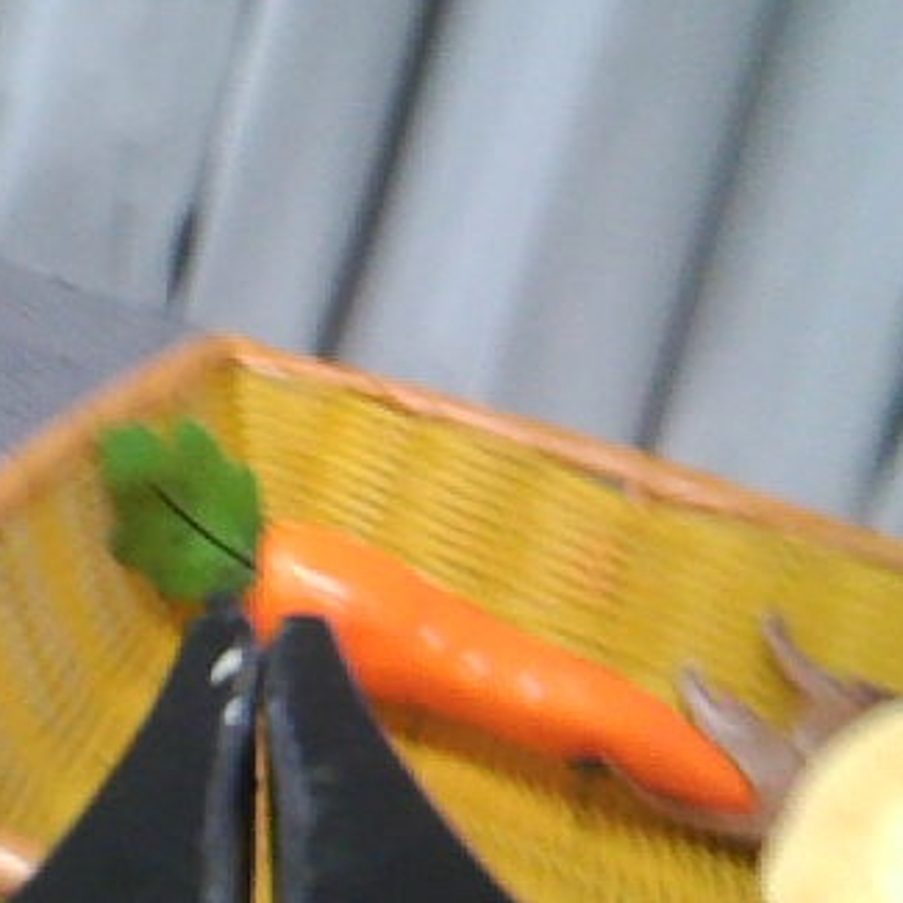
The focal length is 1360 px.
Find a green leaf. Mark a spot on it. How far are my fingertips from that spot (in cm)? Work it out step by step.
Where the fingertips would meet: at (268, 710), depth ~ 11.7 cm
Green leaf: at (184, 495), depth ~ 38.1 cm
Forward = object depth - fingertip depth = 38.1 - 11.7 = 26.4 cm
Right of the fingertips ~ -2.2 cm
Down from the fingertips ~ 1.2 cm
Straight-line distance = sqrt(forward**2 + right**2 + down**2) = sqrt(26.4**2 + (-2.2)**2 + 1.2**2) = 26.5 cm
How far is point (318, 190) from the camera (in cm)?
65.9
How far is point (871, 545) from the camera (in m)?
0.426
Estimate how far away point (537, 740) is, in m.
0.358
